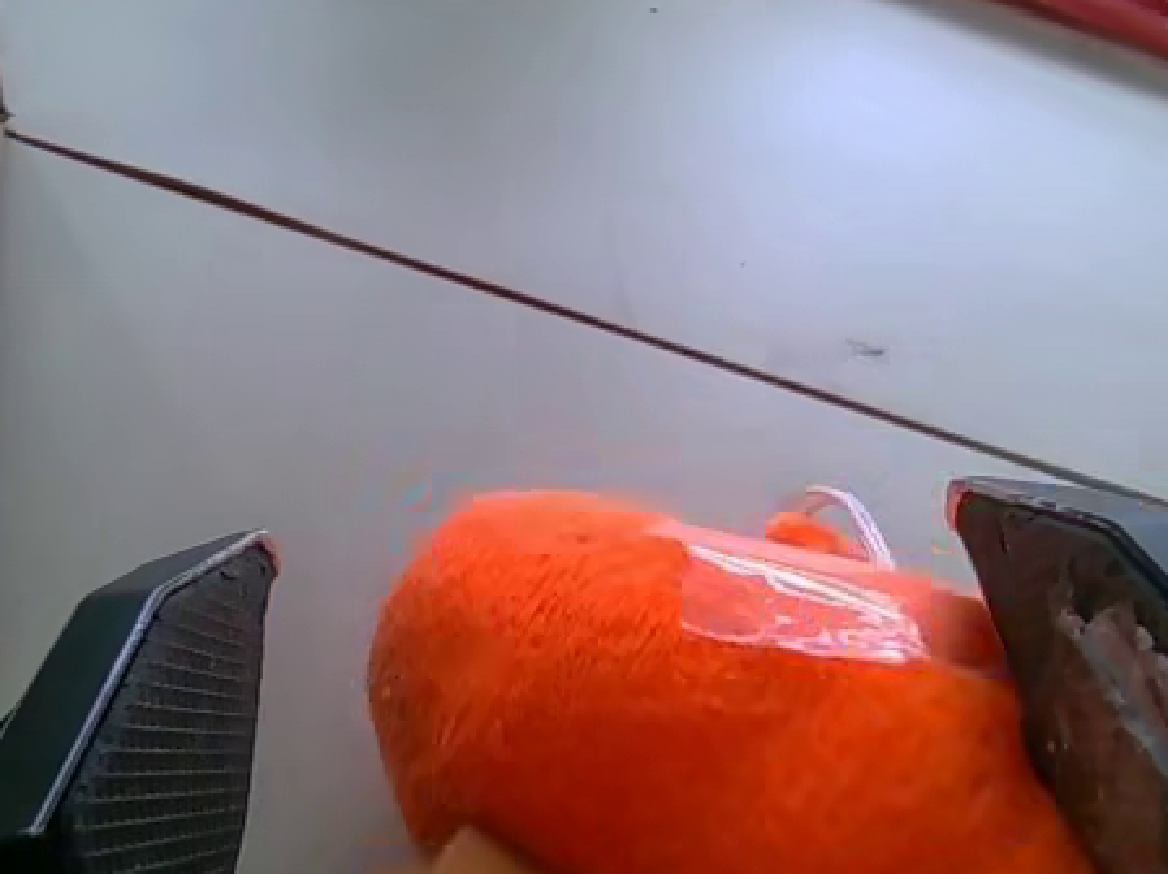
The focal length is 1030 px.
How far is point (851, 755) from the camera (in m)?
0.087
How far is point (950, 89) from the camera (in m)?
0.266
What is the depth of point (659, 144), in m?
0.223
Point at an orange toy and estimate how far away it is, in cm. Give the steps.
Position in the image: (750, 742)
Endpoints: (389, 766), (1018, 735)
Apparent span = √((1018 - 389)² + (766 - 735)²) = 630 px
Physical span ≈ 5.7 cm
Distance from the camera = focal length · physical span / apparent span = 1030 · 5.7 / 630 = 9.3 cm
